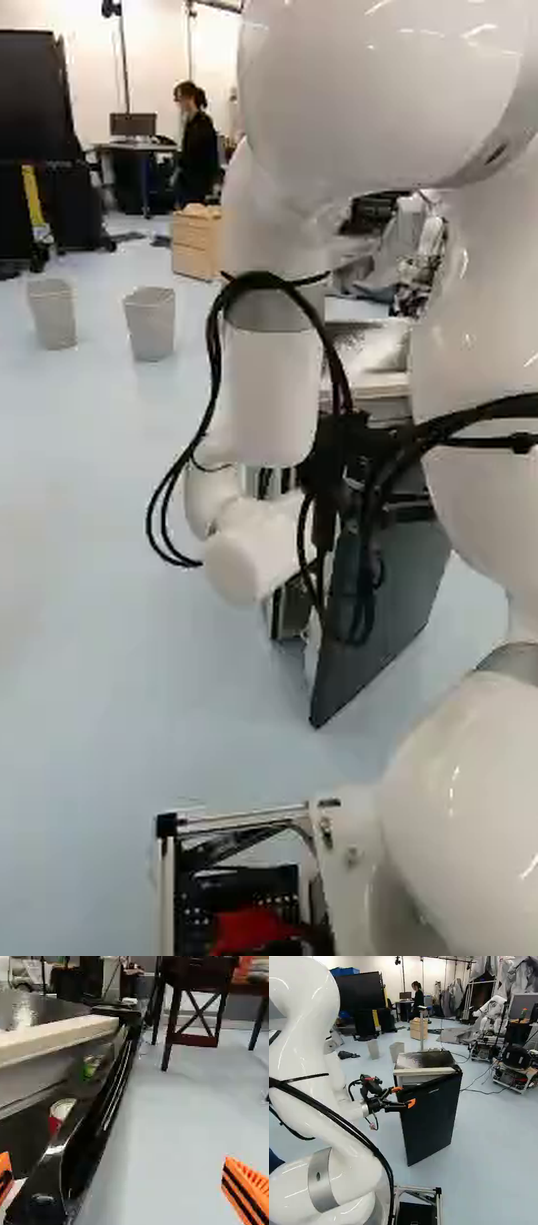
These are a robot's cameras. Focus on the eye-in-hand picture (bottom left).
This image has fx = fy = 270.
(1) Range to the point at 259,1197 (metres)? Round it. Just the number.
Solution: 0.14
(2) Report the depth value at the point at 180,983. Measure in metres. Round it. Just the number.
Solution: 2.01
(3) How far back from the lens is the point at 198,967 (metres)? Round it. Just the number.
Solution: 1.95
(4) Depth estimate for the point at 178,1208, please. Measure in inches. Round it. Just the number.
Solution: 42
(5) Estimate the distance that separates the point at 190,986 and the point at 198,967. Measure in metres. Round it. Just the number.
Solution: 0.13
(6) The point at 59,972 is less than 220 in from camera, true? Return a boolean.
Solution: true
